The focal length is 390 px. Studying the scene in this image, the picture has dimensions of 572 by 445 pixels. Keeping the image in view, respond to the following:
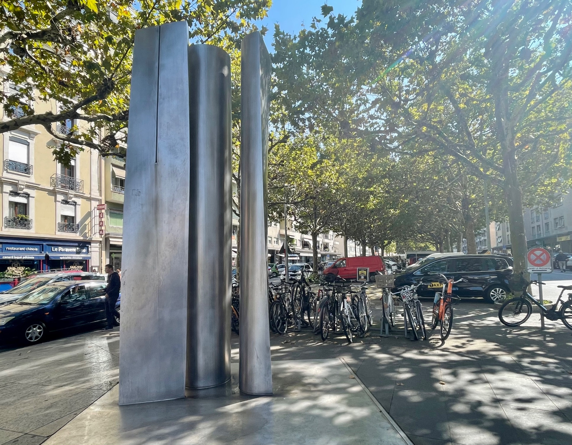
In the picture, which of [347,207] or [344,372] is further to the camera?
[347,207]

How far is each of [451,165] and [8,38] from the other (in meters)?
18.0

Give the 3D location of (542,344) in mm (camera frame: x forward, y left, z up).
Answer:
(7023, -4597, -2178)

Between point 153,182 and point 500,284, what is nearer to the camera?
point 153,182

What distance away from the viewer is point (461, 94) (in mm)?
13992

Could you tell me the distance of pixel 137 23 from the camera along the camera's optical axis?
9.20 metres

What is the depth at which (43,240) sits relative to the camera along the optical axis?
2491cm

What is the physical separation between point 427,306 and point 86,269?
24.3m

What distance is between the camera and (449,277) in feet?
44.4

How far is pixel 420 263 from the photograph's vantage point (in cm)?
1570

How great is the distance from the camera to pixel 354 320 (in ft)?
26.1

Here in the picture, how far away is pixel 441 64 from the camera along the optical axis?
1096 cm

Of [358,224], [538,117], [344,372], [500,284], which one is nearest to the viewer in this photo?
[344,372]

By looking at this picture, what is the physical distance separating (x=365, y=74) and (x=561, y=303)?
693 centimetres

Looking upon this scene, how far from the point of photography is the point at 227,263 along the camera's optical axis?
535cm

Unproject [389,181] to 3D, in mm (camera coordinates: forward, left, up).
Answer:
(22594, -5958, 2385)

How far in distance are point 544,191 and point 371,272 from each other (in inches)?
451

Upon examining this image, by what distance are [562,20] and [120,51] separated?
1122cm

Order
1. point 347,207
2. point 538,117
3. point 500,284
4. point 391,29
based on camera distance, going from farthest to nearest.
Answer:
1. point 347,207
2. point 538,117
3. point 500,284
4. point 391,29

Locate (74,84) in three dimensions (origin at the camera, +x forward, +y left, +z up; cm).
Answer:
(948, 512, 334)

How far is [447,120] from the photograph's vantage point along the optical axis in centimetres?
1558

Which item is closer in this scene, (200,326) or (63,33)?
(200,326)

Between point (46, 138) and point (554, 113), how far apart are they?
2805cm
